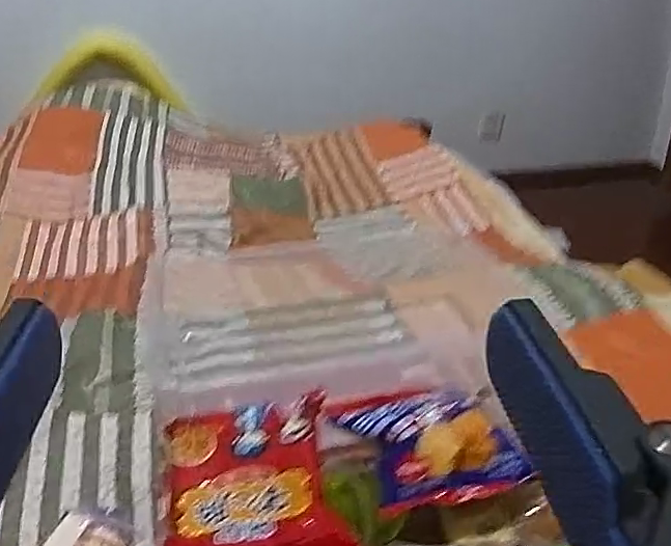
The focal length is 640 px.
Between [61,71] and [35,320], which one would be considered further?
[61,71]

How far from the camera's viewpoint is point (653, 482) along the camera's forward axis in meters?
0.081

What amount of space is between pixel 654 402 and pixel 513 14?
1815 millimetres

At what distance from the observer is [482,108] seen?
208.4cm

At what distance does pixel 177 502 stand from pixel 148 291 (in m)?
0.325

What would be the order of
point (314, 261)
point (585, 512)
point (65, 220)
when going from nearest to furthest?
1. point (585, 512)
2. point (314, 261)
3. point (65, 220)

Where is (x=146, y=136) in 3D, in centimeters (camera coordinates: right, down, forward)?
(-29.9, -21.1, 96.2)

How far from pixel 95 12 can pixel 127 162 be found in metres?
0.933

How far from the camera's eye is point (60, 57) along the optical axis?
5.176 feet

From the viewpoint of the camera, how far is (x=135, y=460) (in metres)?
0.397

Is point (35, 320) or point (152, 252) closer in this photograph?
point (35, 320)

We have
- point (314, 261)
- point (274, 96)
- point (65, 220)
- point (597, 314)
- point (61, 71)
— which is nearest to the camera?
point (597, 314)

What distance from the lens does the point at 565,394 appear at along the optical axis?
9.7 centimetres

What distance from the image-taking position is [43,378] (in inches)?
4.11

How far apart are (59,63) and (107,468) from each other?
151.5 cm

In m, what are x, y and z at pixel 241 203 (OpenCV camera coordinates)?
(-0.122, -0.089, 0.819)

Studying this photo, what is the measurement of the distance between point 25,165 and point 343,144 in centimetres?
49.1

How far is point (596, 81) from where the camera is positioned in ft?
7.166

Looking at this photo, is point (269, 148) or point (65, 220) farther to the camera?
point (269, 148)

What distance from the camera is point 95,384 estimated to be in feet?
1.495

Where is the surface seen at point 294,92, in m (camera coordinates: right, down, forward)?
(-0.122, -0.536, 1.850)

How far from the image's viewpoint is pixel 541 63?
207.0 cm

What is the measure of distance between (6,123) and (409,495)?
1717 millimetres
